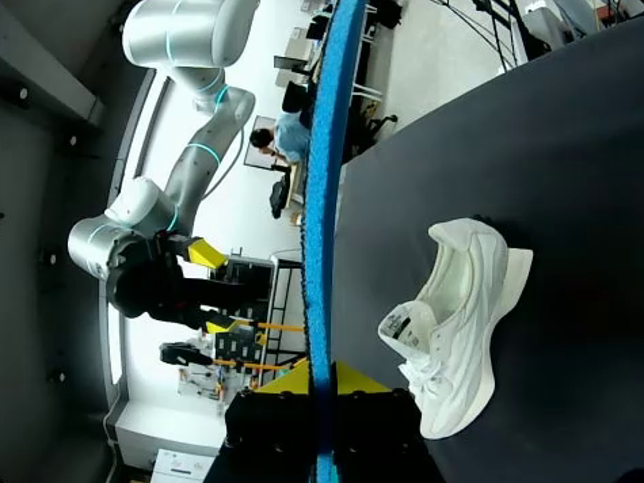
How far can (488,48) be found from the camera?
49.52 inches

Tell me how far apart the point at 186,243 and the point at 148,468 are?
4.201 m

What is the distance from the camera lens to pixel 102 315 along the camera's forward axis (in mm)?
2417

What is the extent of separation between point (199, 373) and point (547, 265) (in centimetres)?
374.3

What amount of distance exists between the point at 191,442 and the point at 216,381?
0.897 metres

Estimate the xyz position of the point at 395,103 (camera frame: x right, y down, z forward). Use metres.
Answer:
(0.697, -1.328, 2.467)

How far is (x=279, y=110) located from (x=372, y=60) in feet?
4.863

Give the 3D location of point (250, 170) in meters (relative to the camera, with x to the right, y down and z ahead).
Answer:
(-0.815, -0.814, 3.124)

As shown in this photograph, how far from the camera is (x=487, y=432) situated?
251 millimetres

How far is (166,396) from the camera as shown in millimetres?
3017

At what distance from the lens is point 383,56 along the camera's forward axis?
2.933m

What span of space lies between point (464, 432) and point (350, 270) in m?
0.565

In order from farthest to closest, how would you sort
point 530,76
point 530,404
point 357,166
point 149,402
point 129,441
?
point 149,402, point 129,441, point 357,166, point 530,76, point 530,404

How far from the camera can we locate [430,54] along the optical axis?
192.8cm

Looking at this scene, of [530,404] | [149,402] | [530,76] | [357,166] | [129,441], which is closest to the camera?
[530,404]

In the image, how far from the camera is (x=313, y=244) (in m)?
0.072

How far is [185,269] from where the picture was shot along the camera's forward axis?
116.32 inches

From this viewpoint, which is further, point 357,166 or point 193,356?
point 193,356

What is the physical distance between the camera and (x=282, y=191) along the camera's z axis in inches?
110.36

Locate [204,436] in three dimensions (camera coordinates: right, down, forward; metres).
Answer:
(-1.484, 2.403, 2.742)

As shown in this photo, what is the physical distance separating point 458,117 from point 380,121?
2.365 meters

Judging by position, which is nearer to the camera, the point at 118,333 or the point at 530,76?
the point at 530,76

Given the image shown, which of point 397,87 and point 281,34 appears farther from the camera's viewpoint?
point 281,34
